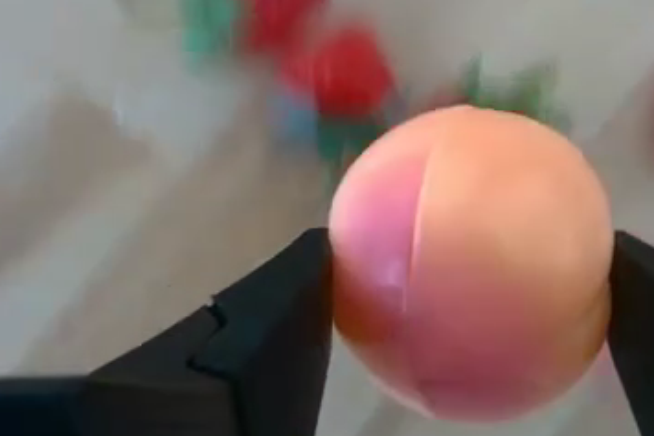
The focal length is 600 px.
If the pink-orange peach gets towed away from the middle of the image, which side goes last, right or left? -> left
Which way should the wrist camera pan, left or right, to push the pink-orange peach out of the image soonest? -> left
